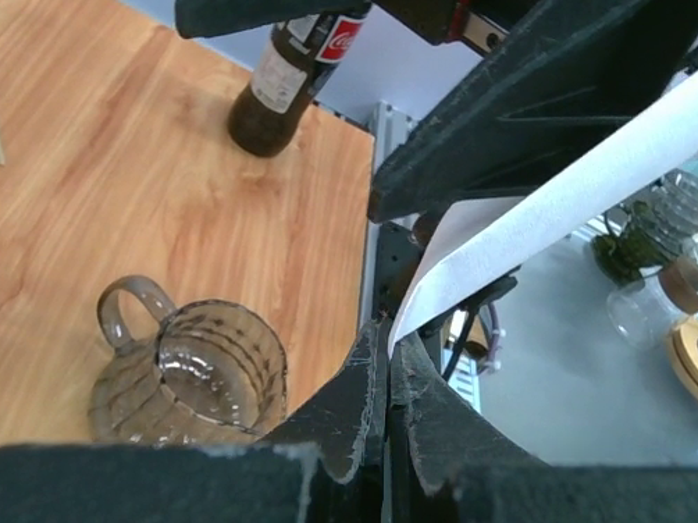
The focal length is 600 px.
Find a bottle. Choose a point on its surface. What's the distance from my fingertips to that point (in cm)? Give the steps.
Where the fingertips would meet: pixel (387, 334), depth ≈ 14.9 cm
Bottle: pixel (310, 39), depth ≈ 49.0 cm
Ahead = object depth − fingertip depth = 49.0 − 14.9 = 34.1 cm
Right of the fingertips ≈ -6.6 cm
Down from the fingertips ≈ -20.1 cm
Distance = √(ahead² + right² + down²) = √(34.1² + (-6.6)² + (-20.1)²) = 40.1 cm
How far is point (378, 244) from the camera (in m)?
0.596
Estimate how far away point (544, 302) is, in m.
0.711
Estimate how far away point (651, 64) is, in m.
0.155
